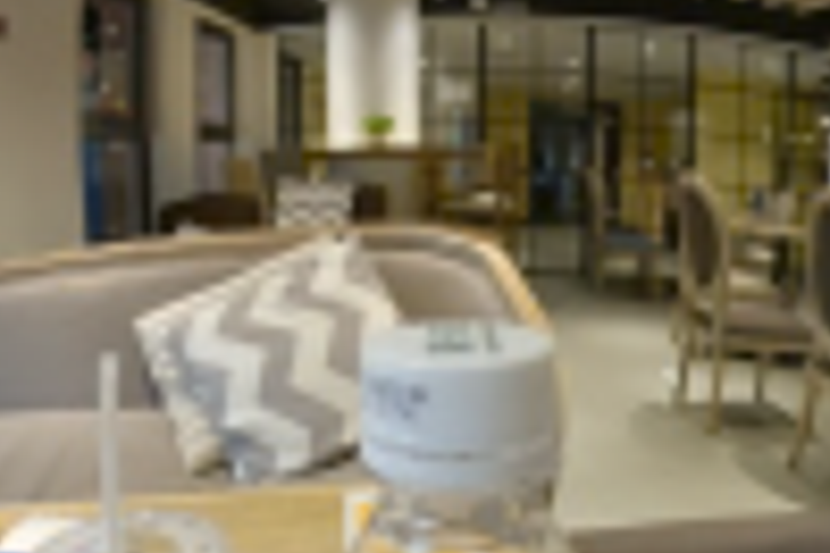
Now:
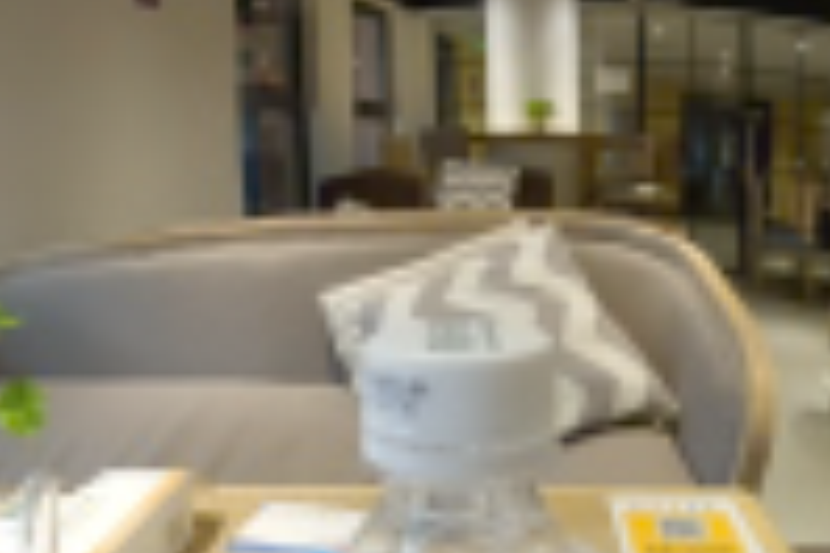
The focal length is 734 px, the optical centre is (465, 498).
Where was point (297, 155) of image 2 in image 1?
[140, 181]
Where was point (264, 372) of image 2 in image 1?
[87, 400]
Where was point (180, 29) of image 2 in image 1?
[25, 59]
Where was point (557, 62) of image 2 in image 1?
[398, 76]
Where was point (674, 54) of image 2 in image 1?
[518, 62]
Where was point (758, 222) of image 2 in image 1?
[601, 223]
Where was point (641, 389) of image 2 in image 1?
hidden
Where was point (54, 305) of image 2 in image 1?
out of view
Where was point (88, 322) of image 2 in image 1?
out of view
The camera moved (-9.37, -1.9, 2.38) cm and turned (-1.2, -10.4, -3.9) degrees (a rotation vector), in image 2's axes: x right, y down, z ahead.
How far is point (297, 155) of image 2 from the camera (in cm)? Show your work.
Same point in image 1: (140, 181)
Lens distortion: too large to triangulate
Depth by eye ≈ 406.8 cm
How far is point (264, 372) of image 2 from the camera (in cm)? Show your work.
Same point in image 1: (87, 400)
Lens distortion: too large to triangulate
Depth by eye ≈ 145.7 cm
